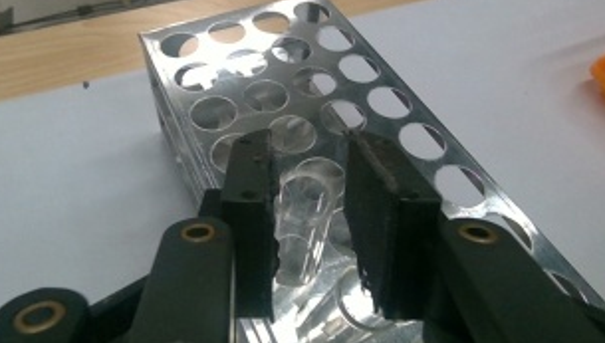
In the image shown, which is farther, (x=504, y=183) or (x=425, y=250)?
(x=504, y=183)

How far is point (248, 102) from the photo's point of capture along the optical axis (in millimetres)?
179

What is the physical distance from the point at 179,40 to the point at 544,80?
266 millimetres

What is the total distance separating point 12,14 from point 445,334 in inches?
67.82

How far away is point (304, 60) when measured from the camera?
7.79 inches

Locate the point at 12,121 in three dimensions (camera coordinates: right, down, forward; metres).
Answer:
(-0.179, -0.031, 0.250)

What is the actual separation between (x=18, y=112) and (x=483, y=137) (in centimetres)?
29.6

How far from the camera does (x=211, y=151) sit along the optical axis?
16.3cm

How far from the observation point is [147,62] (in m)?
0.200

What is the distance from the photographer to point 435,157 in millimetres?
172

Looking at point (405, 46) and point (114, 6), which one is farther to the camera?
point (114, 6)

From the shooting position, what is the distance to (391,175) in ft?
0.290

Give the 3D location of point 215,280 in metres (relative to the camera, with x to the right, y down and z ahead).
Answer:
(-0.013, 0.016, 0.061)

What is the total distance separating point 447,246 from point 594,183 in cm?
24.8

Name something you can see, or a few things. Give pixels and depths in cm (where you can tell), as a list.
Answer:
- clear tube (312, 211)
- rack (401, 121): 18.1 cm

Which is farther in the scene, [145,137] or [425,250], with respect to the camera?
[145,137]

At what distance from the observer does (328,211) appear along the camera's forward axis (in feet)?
0.489

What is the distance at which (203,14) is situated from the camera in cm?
36.5
